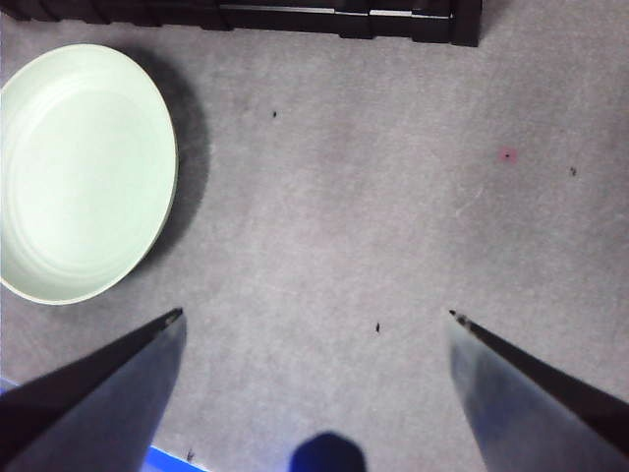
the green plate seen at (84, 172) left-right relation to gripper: Left.
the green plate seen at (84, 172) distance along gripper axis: 24.3 centimetres.
